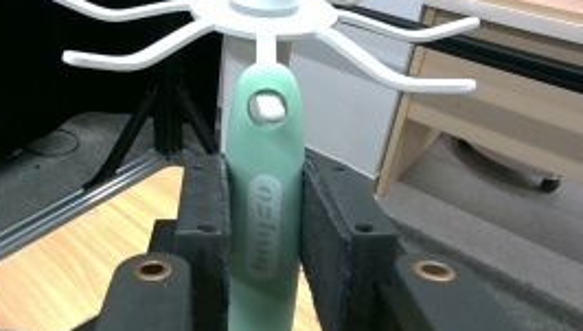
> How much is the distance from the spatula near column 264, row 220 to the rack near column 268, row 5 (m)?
0.058 m
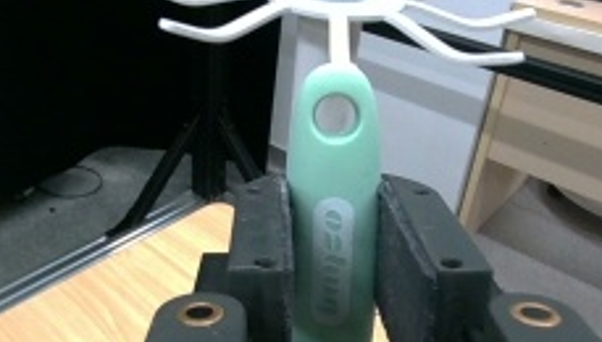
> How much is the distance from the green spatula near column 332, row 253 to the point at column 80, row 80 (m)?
1.685 m
